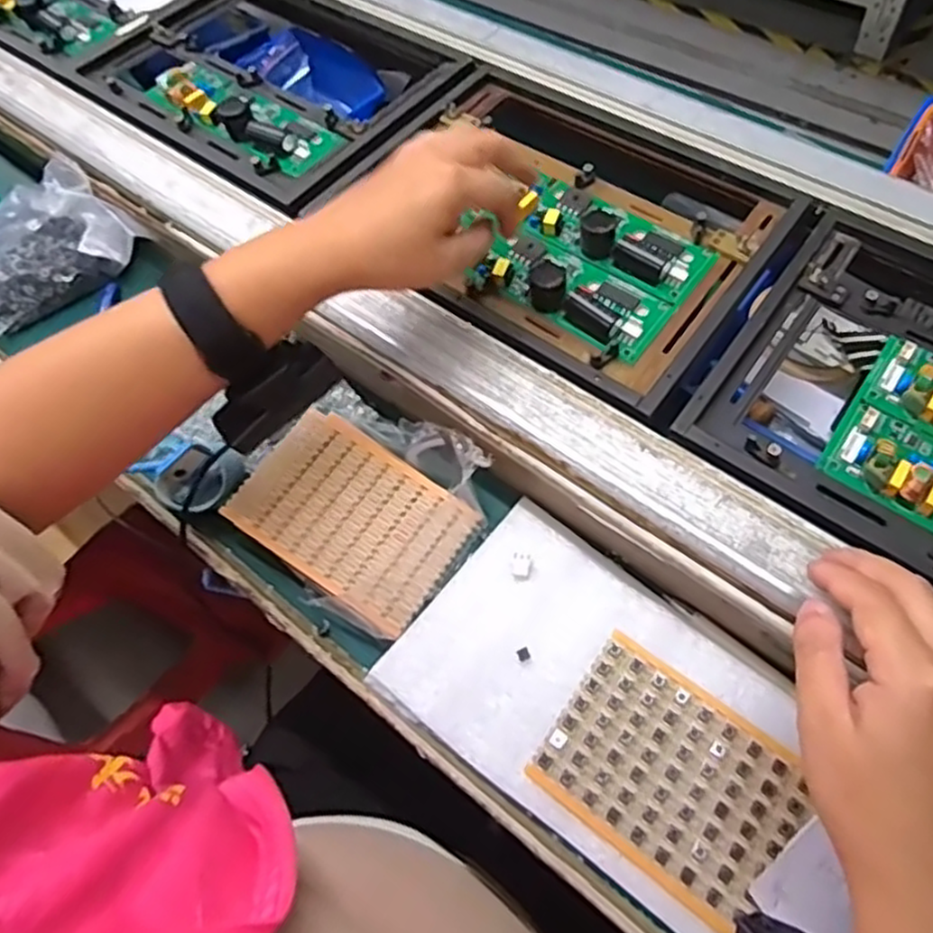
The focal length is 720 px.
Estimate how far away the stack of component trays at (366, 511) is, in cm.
43.8
